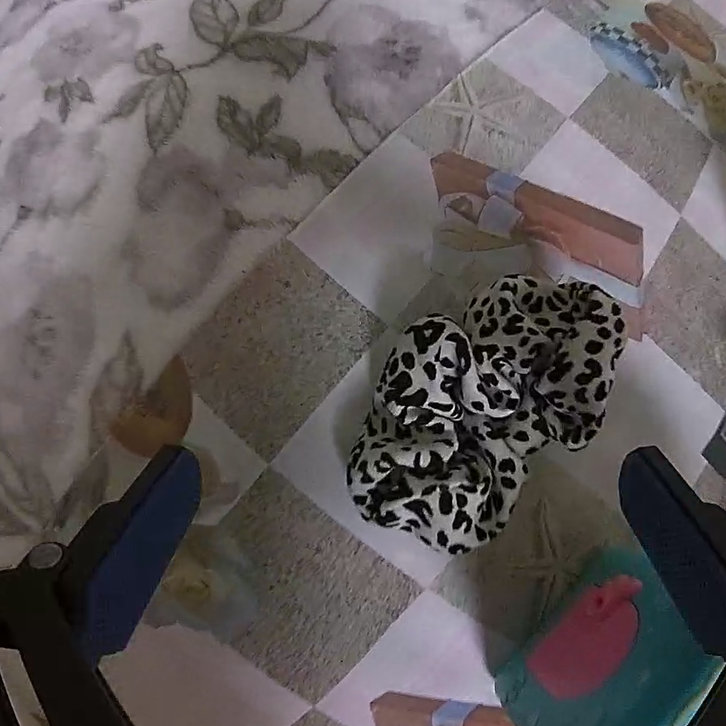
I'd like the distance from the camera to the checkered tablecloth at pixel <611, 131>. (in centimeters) Roughly 20.7 cm.
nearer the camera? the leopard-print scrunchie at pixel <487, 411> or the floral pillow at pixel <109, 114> The leopard-print scrunchie.
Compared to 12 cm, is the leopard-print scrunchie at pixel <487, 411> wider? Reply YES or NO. NO.
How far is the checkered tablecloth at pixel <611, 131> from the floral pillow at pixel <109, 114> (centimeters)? About 23.0 cm apart.
